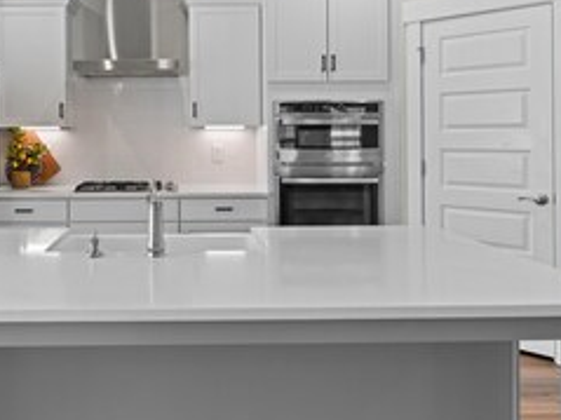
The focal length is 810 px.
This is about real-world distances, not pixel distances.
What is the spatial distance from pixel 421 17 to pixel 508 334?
11.3 feet

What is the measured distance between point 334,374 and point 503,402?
1.61ft

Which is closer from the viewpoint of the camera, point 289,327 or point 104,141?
point 289,327

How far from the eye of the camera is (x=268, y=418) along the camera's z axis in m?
2.39

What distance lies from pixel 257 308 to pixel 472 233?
3.36m

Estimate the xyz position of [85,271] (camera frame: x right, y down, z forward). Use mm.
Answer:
(-520, 162, 2126)

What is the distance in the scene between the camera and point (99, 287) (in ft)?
6.17

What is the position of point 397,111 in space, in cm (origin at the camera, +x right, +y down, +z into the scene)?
(72, -63, 524)

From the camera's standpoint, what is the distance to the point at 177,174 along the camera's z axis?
5.84 meters

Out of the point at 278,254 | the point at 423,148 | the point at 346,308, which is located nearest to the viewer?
the point at 346,308

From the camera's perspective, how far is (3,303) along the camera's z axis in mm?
1682

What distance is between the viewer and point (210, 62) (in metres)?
5.28

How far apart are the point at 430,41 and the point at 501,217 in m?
1.11

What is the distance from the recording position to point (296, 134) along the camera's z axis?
5.18 m

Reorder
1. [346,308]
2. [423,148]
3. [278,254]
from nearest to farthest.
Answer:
[346,308]
[278,254]
[423,148]

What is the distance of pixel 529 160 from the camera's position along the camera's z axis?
4.59m

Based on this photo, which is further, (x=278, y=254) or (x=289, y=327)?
(x=278, y=254)

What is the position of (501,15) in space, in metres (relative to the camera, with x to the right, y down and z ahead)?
(1.20, -1.08, 4.64)

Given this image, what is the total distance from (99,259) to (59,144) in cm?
361

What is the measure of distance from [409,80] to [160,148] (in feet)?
6.02

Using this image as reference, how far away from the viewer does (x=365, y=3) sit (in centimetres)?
523

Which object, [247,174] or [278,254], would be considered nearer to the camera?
[278,254]

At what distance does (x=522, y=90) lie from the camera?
4585mm
